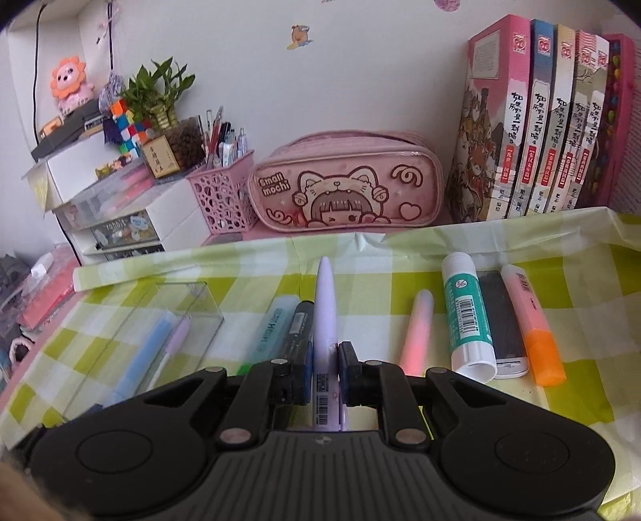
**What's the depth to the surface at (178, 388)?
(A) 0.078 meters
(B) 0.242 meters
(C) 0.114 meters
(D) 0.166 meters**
A

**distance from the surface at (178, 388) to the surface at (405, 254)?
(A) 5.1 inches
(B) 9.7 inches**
B

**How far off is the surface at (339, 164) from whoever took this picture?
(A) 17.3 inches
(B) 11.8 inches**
B

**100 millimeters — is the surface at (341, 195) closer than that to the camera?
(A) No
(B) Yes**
A

